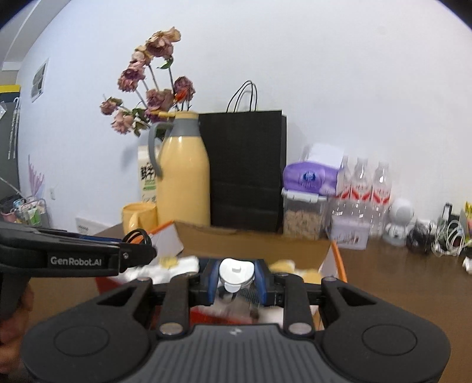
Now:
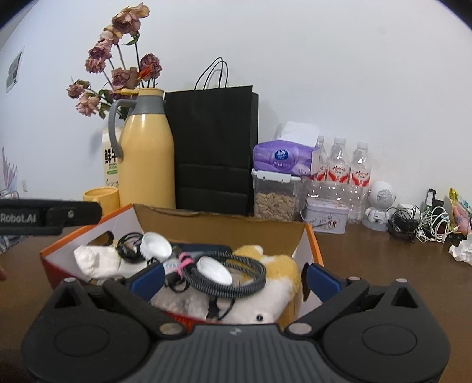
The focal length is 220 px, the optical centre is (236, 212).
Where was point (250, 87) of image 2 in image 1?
[280, 111]
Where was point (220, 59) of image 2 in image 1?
[250, 82]
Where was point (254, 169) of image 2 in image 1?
[284, 189]
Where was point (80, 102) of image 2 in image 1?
[116, 121]
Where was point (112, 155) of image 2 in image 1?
[148, 172]
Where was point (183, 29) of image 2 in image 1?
[211, 49]
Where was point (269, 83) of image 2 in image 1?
[296, 105]
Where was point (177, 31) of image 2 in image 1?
[205, 51]
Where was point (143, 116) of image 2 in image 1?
[180, 138]
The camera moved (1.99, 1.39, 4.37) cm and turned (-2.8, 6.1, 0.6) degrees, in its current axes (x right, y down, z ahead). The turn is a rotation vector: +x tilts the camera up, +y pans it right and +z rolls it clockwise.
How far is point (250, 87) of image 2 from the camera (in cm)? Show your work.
In image 1: (280, 111)
Lens distortion: too large to triangulate
Depth ~ 44.1 cm
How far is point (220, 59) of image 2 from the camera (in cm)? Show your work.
In image 1: (250, 82)
Lens distortion: too large to triangulate
Depth ~ 53.6 cm
